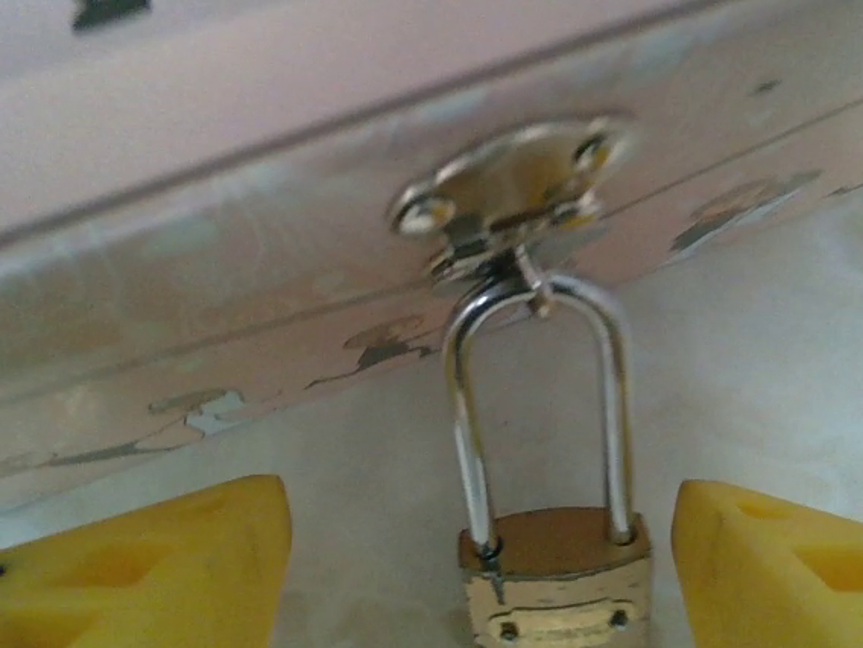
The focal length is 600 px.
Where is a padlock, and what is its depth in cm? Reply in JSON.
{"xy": [558, 578], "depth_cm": 8.9}
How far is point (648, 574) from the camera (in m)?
0.09
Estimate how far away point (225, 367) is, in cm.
7.9
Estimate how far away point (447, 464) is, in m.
0.12
